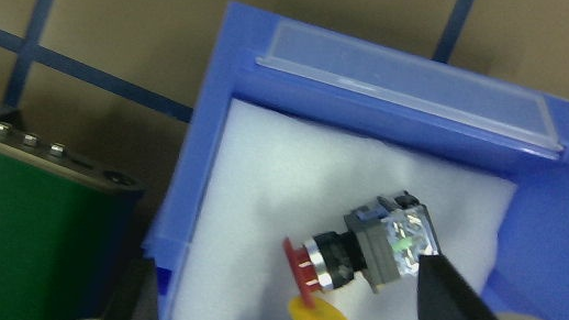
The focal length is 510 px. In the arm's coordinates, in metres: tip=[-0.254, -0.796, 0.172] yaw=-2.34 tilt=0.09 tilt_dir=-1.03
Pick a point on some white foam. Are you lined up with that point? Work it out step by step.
White foam: pixel (287, 177)
Going straight down, the gripper lands at: (263, 186)
Gap right in the image ≈ 0.014 m
Gap up in the image ≈ 0.005 m
Image right, in the arm's axes = (cos(yaw), sin(yaw)) = (cos(-2.34), sin(-2.34)) = (-0.696, -0.718)
Image up, in the arm's axes = (-sin(yaw), cos(yaw)) = (0.718, -0.696)
Move = gap right × image right + gap up × image up = 0.014 × (-0.696, -0.718) + 0.005 × (0.718, -0.696) = (-0.006, -0.014) m
New position = tip + move = (-0.254, -0.796) + (-0.006, -0.014) = (-0.260, -0.810) m
Length of the move = √((-0.006)² + (-0.014)²) = 0.015 m
Lined up (within 0.02 m)? 0.015 < 0.02, so yes
